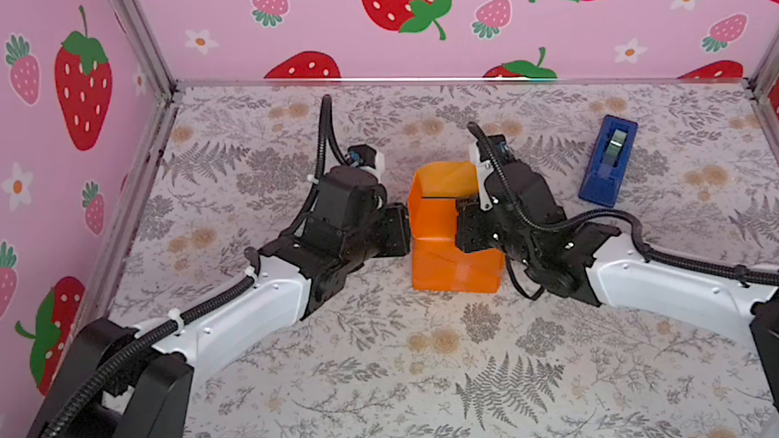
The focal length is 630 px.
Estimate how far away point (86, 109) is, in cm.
101.3
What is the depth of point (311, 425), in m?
0.838
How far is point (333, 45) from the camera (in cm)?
121.8
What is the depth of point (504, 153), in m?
0.775
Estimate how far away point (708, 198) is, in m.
1.075
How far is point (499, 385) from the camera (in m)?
0.871
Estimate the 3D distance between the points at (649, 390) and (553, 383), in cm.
13.1
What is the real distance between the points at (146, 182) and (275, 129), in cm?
24.6
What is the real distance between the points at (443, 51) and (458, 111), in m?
0.123
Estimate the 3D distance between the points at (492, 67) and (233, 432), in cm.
78.3
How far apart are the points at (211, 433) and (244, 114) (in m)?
0.574
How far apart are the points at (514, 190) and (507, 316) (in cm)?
33.4
